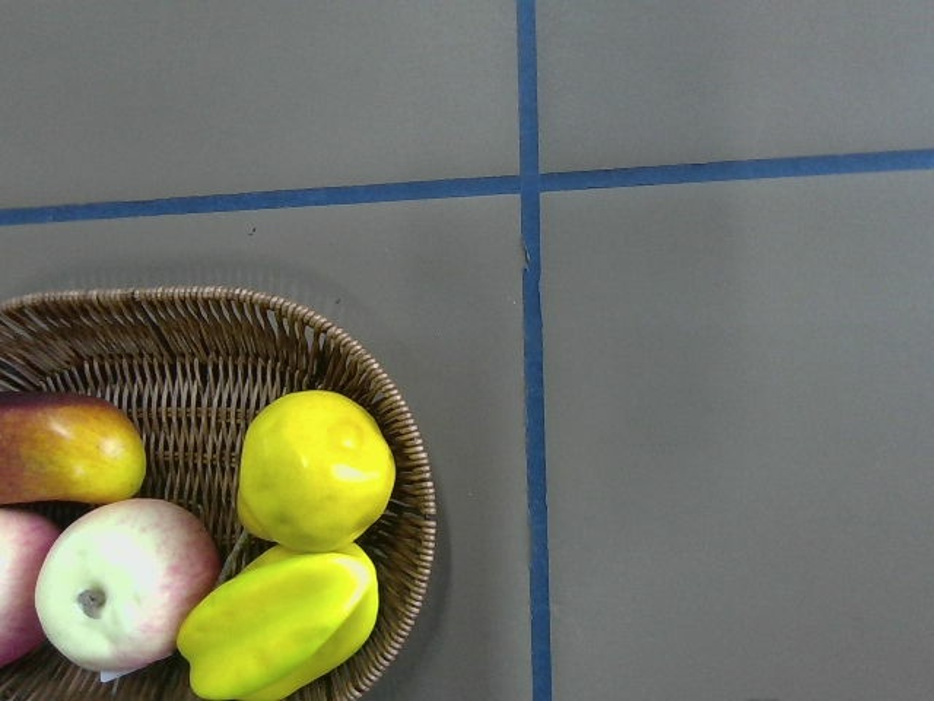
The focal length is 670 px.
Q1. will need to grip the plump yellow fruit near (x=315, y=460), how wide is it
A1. about 7.0 centimeters

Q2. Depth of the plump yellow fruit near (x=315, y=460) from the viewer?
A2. about 30.0 centimeters

